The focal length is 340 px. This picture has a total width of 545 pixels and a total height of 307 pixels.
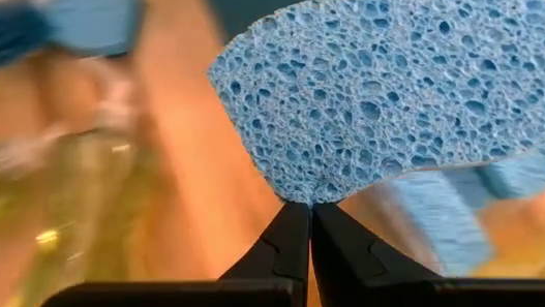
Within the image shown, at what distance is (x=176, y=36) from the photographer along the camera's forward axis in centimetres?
29.0

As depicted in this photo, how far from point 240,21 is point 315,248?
25.7cm

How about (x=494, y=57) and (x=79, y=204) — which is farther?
(x=79, y=204)

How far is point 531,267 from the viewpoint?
0.231m

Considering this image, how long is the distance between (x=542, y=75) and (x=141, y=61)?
27.1 centimetres

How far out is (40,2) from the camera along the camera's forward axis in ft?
0.846

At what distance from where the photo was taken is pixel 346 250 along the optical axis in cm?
6.7

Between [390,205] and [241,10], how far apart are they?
21.6 cm

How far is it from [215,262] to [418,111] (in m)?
0.179

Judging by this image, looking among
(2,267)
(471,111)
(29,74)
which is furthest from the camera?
(29,74)

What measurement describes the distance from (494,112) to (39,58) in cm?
32.3

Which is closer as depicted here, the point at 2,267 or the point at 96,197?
the point at 96,197

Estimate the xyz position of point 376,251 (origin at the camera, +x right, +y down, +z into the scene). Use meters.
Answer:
(0.021, 0.020, 0.067)

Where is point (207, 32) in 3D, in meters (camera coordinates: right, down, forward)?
(-0.057, -0.106, 0.293)

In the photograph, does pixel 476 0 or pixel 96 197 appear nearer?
pixel 476 0

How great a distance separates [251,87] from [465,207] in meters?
0.164

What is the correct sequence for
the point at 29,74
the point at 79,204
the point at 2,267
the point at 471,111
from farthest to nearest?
the point at 29,74, the point at 2,267, the point at 79,204, the point at 471,111

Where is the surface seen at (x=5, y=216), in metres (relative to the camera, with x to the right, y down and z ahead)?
(-0.184, 0.043, 0.232)

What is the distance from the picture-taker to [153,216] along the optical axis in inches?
9.36

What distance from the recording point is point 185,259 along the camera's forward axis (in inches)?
9.00

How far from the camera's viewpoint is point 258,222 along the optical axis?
239 mm

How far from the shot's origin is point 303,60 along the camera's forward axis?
0.101 meters

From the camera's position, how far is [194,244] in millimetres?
232
